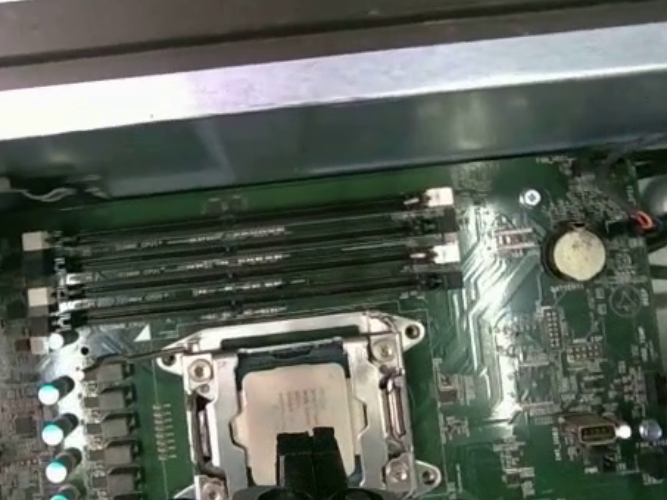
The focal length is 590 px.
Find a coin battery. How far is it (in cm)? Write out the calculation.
Pixel: (574, 255)
Edge pixels: (545, 253), (605, 253)
Size in pixels = 605 - 545 = 60 px
Real size ≈ 2.2 cm
Distance = focal length × real size / size in pixels = 590 × 2.2 / 60 = 21.6 cm
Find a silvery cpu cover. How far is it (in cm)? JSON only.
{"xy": [202, 419], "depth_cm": 21.9}
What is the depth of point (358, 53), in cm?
7.9
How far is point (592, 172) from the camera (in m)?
0.23
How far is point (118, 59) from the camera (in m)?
0.08
